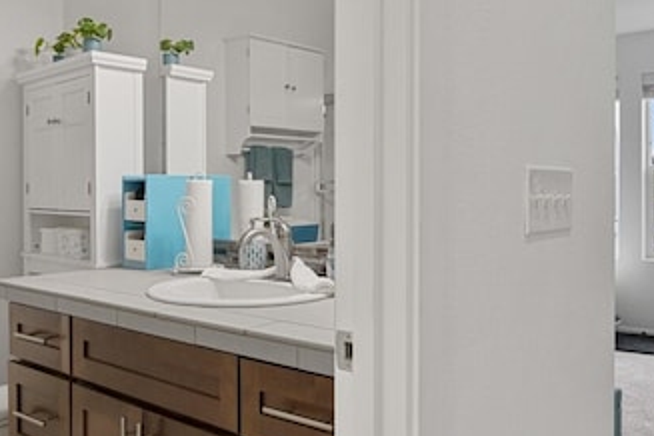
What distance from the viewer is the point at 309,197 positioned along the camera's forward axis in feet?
7.56

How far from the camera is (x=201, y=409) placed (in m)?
1.54

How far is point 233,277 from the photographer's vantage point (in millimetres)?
2178

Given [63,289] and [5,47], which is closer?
[63,289]

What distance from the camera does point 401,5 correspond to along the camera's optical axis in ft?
2.91

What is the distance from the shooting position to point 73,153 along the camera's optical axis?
2.87m

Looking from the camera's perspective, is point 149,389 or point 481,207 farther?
point 149,389

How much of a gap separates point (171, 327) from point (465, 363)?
2.67ft

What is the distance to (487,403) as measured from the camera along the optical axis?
3.48 ft

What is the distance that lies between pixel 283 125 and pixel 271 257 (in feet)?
1.52

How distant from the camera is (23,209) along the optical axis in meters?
3.31

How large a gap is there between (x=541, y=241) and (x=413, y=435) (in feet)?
1.50

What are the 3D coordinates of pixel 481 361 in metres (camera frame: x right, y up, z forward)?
(0.24, -0.22, 1.04)

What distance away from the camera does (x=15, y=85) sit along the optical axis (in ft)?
10.9

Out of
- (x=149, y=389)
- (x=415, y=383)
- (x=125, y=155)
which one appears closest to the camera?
(x=415, y=383)

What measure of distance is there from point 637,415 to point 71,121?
311cm

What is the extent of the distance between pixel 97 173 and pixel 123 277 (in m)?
0.57

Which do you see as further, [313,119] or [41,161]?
[41,161]

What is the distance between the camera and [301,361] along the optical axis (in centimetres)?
131

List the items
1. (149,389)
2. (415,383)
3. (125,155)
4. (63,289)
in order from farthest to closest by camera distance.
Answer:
1. (125,155)
2. (63,289)
3. (149,389)
4. (415,383)

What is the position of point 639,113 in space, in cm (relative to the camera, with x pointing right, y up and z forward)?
(257, 86, 534)

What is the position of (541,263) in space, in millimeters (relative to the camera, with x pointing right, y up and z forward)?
(383, -80, 1189)

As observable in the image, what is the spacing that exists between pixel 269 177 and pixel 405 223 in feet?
5.21
